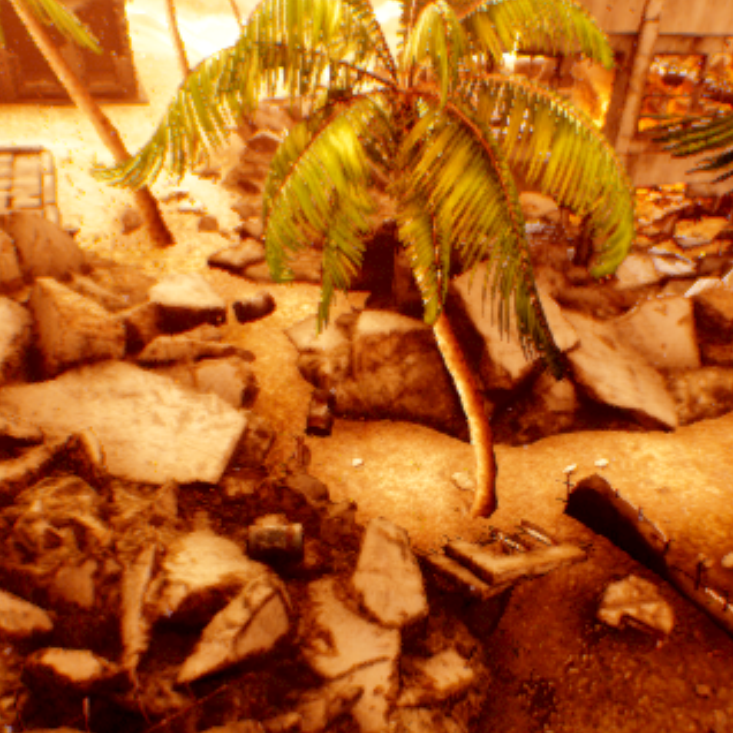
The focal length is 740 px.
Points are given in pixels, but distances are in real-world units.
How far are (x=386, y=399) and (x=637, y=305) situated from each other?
20.7 ft

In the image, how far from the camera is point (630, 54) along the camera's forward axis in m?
15.7

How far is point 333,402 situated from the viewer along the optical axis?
50.9 feet

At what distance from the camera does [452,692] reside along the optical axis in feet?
32.2

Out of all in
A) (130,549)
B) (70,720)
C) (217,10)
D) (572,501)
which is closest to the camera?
(70,720)

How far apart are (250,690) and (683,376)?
37.9 feet

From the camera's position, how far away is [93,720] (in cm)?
865

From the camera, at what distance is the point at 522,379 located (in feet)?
47.7

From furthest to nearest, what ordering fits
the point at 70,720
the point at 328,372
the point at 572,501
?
the point at 328,372
the point at 572,501
the point at 70,720

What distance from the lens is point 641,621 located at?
10.7 metres

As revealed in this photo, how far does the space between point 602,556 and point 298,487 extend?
5.56m

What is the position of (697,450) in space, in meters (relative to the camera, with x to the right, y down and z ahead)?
(6.72, 1.74, 14.35)

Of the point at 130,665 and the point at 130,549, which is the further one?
the point at 130,549

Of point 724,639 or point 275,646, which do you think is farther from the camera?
point 724,639

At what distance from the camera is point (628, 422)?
14.9m

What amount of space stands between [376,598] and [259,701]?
7.24ft

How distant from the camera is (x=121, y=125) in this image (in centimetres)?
3266

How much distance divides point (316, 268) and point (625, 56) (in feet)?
28.5

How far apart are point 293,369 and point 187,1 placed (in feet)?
190

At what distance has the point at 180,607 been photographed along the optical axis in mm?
9447

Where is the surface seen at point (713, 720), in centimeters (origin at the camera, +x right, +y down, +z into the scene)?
(490, 499, 941)

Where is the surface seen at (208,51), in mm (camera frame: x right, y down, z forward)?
(-10570, -21046, 56144)
